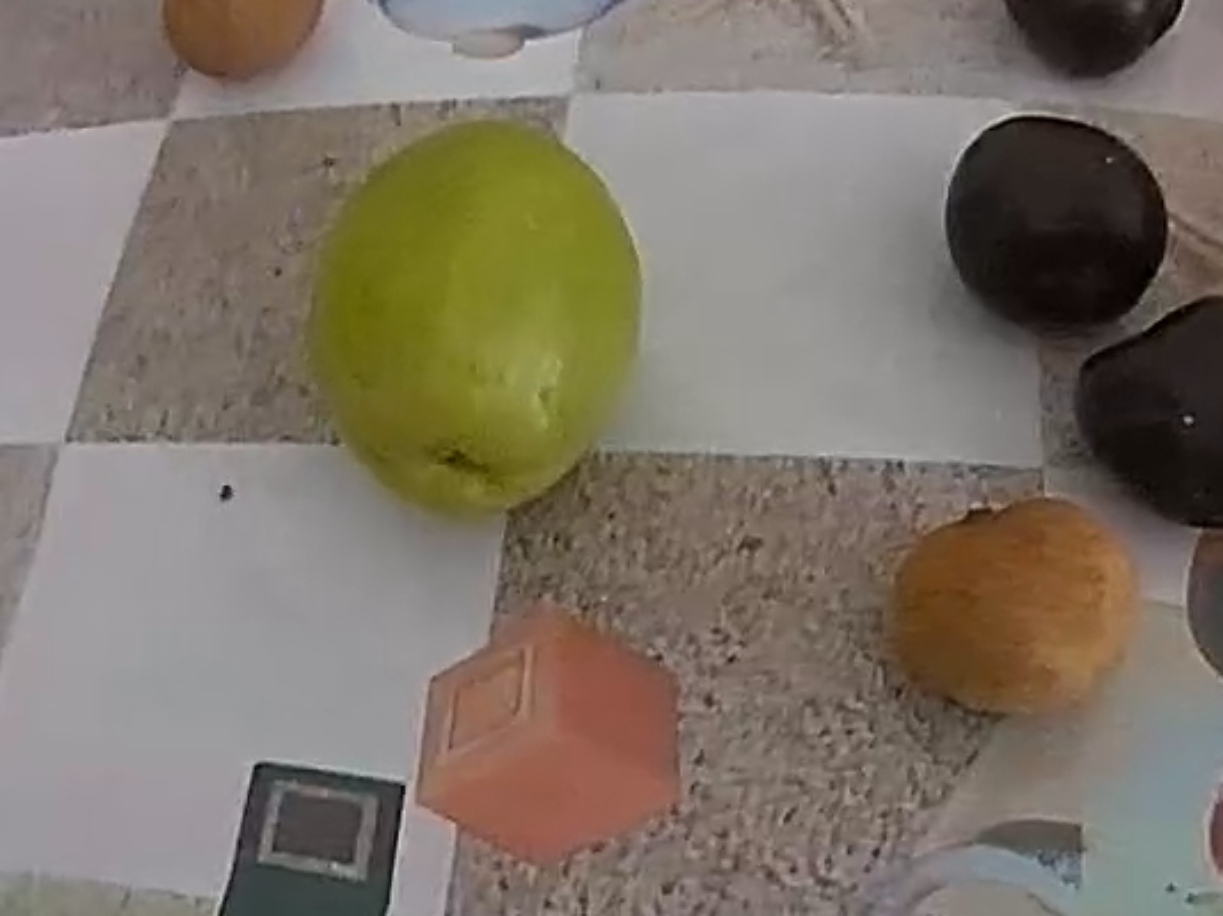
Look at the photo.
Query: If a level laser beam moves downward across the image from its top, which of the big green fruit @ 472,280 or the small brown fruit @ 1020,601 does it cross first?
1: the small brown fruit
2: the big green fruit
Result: 2
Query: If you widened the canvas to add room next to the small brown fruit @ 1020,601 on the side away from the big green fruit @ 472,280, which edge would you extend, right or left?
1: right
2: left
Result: 1
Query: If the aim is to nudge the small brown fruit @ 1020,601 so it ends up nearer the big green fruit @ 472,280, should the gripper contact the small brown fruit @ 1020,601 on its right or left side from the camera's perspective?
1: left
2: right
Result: 2
